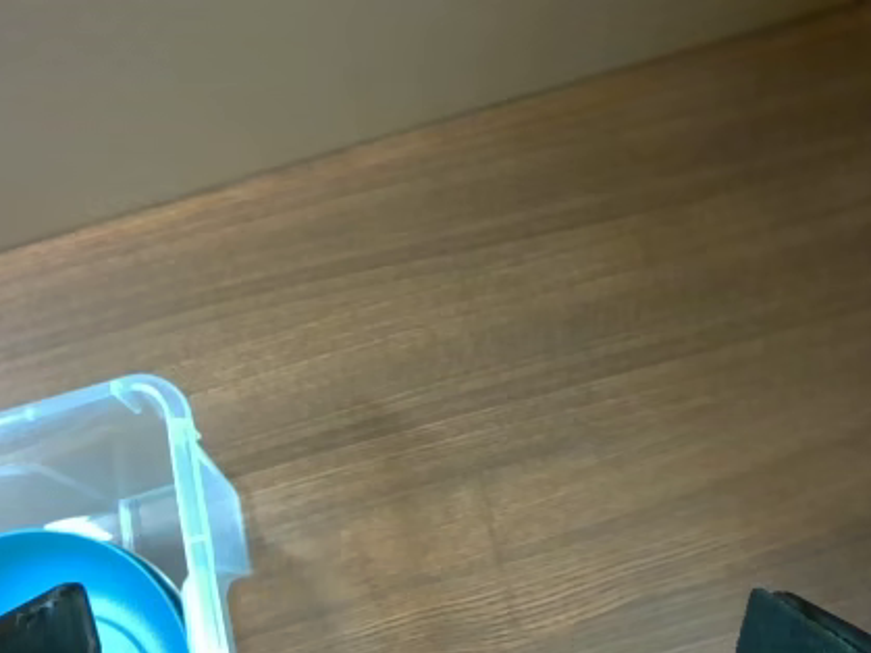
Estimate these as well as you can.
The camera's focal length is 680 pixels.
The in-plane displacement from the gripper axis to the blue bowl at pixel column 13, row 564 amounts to 23.4 cm left and 17.9 cm down.
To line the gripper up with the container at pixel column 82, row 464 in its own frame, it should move 19.6 cm left and 12.9 cm down.
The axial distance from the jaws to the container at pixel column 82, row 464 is 24.2 cm.
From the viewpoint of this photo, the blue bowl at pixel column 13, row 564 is 37.0 cm away.
